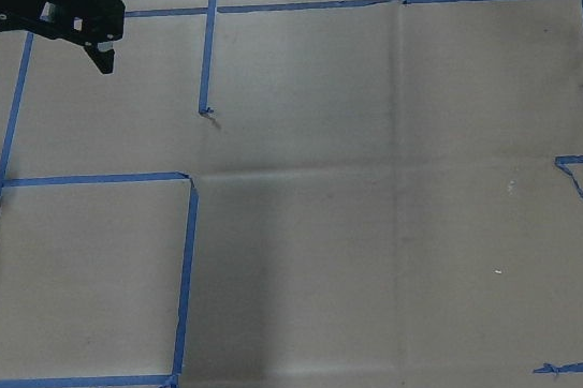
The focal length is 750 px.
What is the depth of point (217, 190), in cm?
88.8
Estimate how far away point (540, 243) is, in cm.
83.4
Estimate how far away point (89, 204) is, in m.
0.888
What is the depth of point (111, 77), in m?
0.960
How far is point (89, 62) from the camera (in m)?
0.975
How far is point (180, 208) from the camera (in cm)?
87.3
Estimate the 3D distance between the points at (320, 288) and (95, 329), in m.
0.252
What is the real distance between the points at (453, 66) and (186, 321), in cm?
44.1
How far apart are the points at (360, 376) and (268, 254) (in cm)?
17.3
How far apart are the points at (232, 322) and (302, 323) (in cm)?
7.7
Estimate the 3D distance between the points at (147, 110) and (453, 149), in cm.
38.5
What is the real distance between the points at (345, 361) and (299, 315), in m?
0.073
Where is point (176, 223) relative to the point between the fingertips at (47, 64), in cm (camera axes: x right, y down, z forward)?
1.3, 13.8, 30.4
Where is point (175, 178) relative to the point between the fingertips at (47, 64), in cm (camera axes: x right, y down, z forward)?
0.4, 8.6, 33.2
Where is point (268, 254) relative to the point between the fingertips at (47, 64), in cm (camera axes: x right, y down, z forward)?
12.3, 17.2, 28.3
